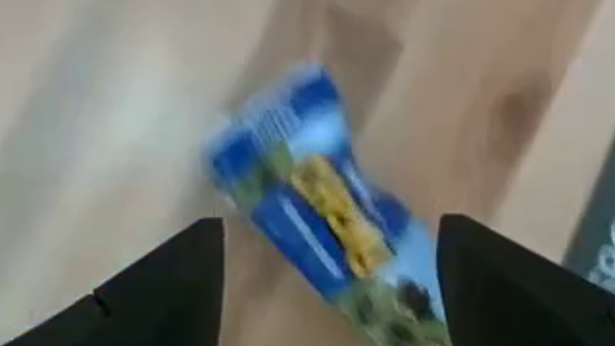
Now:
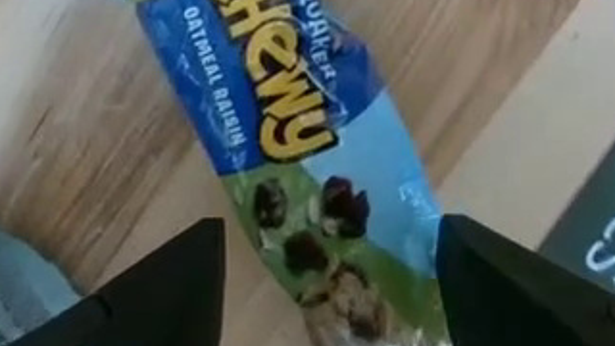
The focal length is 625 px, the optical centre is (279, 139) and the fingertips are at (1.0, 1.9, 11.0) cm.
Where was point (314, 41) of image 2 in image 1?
[363, 199]
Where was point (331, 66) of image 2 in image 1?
[377, 210]
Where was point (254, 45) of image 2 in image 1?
[330, 212]
